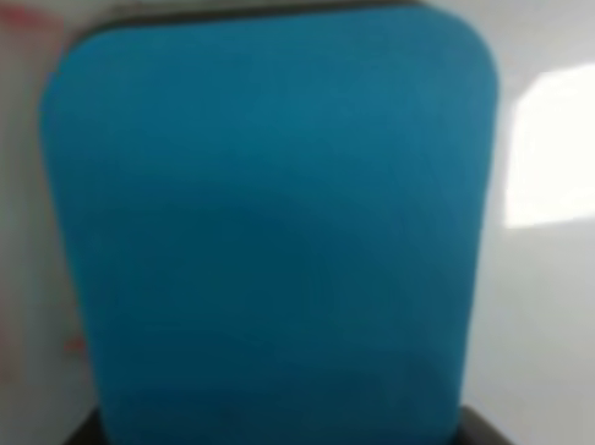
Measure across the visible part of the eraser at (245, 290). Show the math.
Physical size ≈ 5.0 cm
Edges: (77, 290), (473, 290)
Size in pixels = 473 − 77 = 396 px
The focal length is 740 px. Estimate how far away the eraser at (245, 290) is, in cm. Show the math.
Depth = focal length × physical size / size in pixels = 740 × 5.0 / 396 = 9.3 cm
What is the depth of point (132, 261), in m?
0.092
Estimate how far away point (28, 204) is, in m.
0.100
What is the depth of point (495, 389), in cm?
11.7
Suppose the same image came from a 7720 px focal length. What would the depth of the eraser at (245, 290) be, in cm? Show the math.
Depth = focal length × physical size / size in pixels = 7720 × 5.0 / 396 = 97.5 cm
